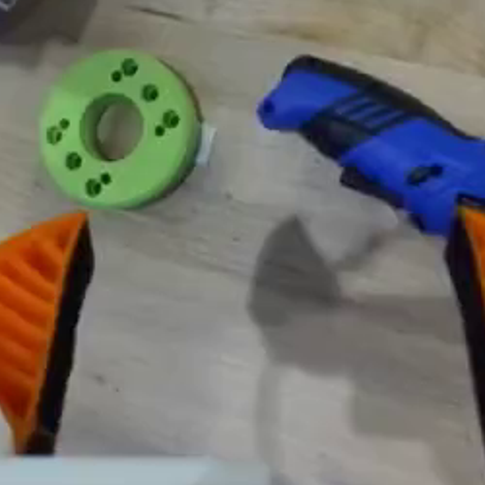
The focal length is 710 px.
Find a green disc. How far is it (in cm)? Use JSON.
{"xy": [113, 78], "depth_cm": 39.7}
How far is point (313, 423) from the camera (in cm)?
37.7
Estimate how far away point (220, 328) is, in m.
0.39
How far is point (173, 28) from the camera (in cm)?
40.8
